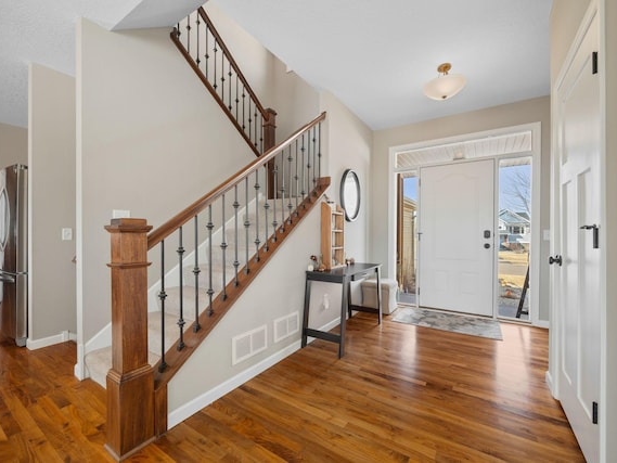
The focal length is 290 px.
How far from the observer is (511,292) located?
11.6 feet

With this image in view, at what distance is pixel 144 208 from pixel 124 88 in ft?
3.17

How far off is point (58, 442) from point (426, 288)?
12.3 feet

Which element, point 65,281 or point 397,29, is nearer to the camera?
point 397,29

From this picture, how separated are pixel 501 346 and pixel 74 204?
4.33m

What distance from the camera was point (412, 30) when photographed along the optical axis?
2.16 m

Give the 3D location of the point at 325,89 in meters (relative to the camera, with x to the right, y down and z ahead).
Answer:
(0.20, -1.55, 3.12)

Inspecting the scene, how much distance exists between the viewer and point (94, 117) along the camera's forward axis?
221 cm

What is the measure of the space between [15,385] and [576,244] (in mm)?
3536

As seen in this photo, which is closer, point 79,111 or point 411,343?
point 79,111

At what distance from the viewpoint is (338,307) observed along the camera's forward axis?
329 centimetres

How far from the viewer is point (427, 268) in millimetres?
3867

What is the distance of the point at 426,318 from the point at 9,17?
4.58 meters

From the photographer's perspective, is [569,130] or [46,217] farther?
[46,217]

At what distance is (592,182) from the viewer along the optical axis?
1.16 m

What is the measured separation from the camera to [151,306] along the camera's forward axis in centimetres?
254

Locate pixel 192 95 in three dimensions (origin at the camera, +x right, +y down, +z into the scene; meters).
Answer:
(-1.13, -1.33, 2.88)

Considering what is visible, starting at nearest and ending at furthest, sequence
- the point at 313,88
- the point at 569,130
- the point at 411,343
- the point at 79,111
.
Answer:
the point at 569,130, the point at 79,111, the point at 411,343, the point at 313,88

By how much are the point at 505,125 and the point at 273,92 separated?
9.86 feet

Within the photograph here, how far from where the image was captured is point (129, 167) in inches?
95.0

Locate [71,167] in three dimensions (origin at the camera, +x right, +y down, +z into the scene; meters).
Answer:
(-2.25, -0.61, 2.86)

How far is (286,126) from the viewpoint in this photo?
3.68 metres

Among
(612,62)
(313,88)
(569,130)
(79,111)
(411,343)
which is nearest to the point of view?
(612,62)
